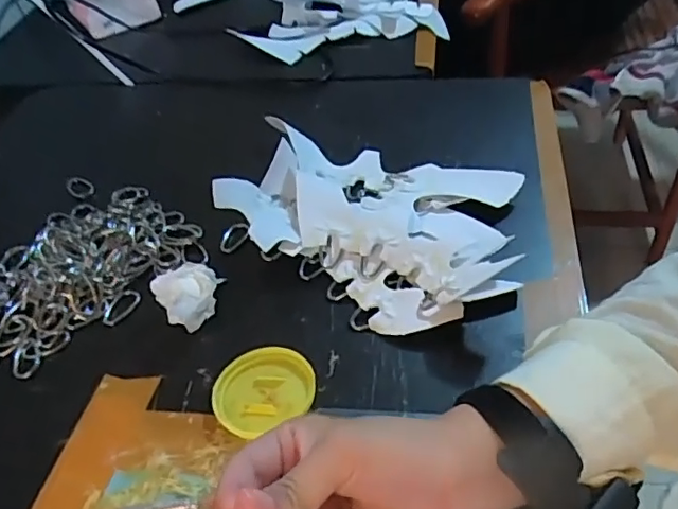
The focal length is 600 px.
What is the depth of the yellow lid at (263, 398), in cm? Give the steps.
Edge pixels: (213, 414), (311, 365)
Actual size ≈ 7.4 cm
Size in the image = √((311 − 213)² + (414 − 365)²) = 110 px
Distance = focal length × actual size / size in the image = 600 × 7.4 / 110 = 40.4 cm
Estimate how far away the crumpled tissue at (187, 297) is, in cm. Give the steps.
Edge pixels: (166, 313), (224, 279)
Actual size ≈ 5.0 cm
Size in the image = √((224 − 166)² + (313 − 279)²) = 67 px
Distance = focal length × actual size / size in the image = 600 × 5.0 / 67 = 44.8 cm
